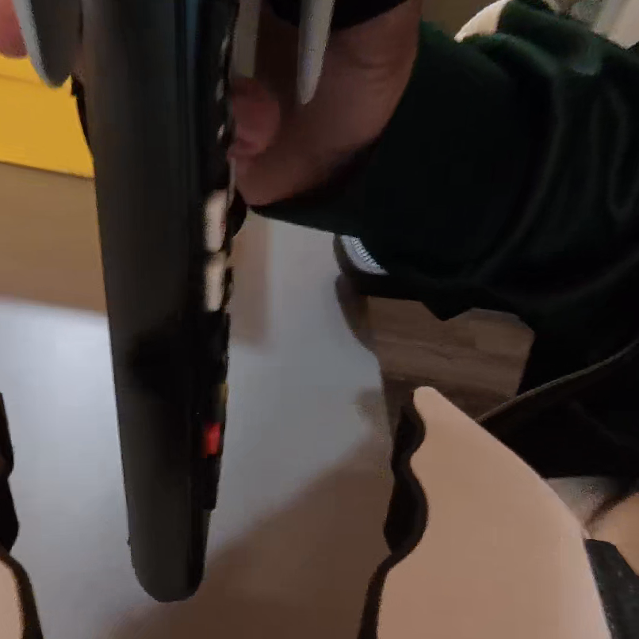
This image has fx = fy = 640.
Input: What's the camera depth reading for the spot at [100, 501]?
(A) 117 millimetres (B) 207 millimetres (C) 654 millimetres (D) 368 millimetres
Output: (B) 207 millimetres
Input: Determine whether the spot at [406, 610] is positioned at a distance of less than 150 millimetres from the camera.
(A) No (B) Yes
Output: (B) Yes
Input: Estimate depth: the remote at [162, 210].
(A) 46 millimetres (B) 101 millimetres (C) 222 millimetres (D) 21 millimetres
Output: (B) 101 millimetres
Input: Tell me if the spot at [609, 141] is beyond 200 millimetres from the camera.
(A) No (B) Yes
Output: (B) Yes
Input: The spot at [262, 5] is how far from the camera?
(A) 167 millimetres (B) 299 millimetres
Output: (A) 167 millimetres
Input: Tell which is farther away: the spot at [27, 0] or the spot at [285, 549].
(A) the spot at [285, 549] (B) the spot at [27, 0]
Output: (A) the spot at [285, 549]
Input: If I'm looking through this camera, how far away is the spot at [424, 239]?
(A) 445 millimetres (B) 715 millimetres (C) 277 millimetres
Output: (C) 277 millimetres
